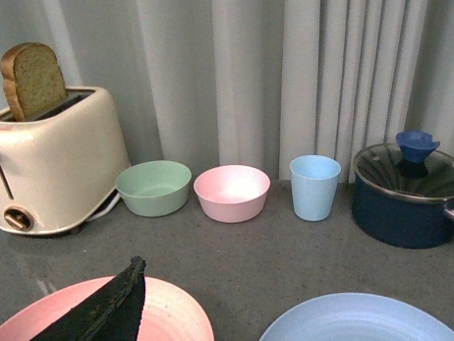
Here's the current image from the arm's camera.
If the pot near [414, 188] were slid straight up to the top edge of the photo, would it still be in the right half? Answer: yes
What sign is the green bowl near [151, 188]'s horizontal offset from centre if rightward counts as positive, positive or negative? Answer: negative
